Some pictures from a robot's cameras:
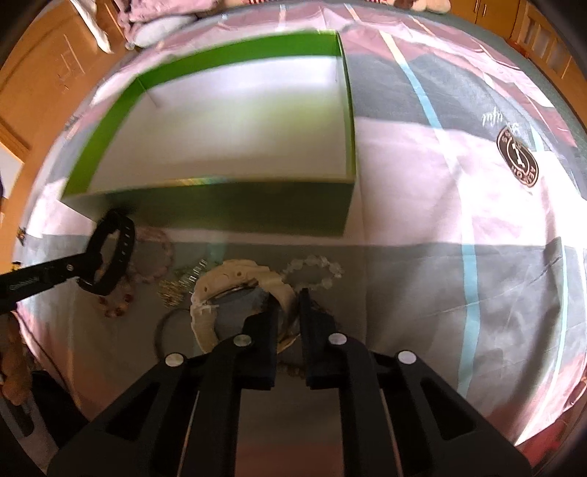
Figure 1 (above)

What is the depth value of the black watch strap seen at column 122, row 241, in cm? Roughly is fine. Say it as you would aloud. Fourteen centimetres.
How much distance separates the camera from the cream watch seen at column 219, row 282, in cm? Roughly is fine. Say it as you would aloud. Eleven centimetres.
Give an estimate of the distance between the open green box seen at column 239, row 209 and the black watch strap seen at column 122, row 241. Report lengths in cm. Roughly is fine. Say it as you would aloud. Ten centimetres.
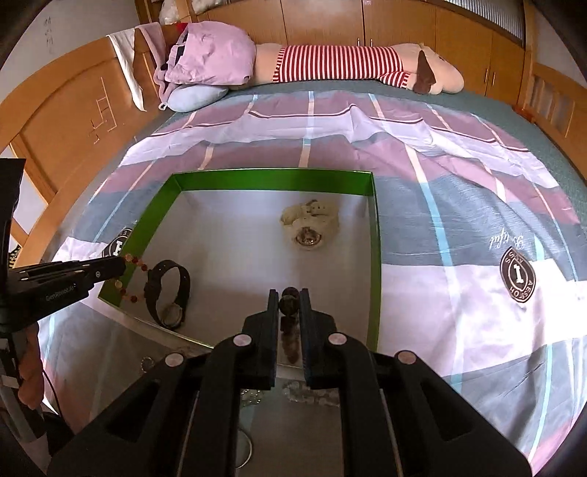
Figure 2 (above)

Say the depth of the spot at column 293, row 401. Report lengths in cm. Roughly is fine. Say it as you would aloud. Seventeen centimetres.
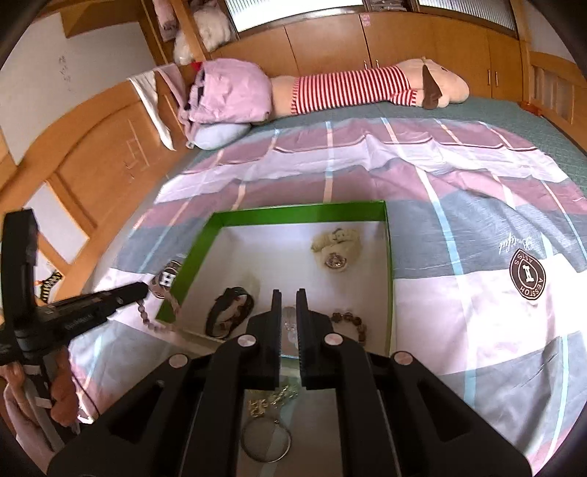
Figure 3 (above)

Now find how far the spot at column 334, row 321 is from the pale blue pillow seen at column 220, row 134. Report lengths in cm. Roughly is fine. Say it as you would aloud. Eighty-two centimetres.
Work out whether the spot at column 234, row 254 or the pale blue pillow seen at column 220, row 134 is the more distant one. The pale blue pillow seen at column 220, row 134.
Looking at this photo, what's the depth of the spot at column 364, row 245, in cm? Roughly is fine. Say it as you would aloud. Thirty-three centimetres.
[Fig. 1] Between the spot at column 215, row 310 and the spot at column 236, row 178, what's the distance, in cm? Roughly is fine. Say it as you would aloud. Seven centimetres.
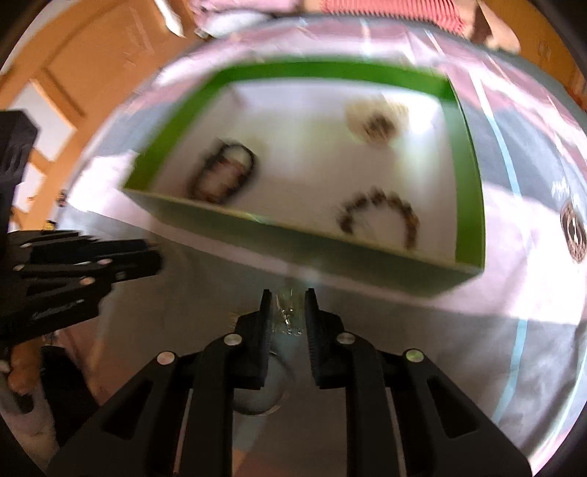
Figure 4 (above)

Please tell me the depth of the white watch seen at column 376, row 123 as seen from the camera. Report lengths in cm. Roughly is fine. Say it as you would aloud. Eighteen centimetres.
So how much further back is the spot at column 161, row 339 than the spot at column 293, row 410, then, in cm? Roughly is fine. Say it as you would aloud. Four centimetres.
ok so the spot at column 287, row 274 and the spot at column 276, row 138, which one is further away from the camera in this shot The spot at column 276, row 138.
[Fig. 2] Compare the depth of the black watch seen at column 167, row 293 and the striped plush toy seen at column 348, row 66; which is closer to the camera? The black watch.
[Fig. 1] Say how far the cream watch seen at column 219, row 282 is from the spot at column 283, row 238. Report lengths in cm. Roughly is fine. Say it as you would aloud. Seven centimetres.
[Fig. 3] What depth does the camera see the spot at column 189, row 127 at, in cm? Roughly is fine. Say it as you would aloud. Eighty-four centimetres.
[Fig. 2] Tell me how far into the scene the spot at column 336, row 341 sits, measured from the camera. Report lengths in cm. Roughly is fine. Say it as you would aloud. Eight centimetres.
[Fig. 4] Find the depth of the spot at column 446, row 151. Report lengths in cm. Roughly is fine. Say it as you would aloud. Eighteen centimetres.
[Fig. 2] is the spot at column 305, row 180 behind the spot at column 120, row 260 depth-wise Yep.
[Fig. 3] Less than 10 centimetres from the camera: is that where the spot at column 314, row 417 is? Nope.
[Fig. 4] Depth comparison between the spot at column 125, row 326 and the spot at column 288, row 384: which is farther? The spot at column 125, row 326.
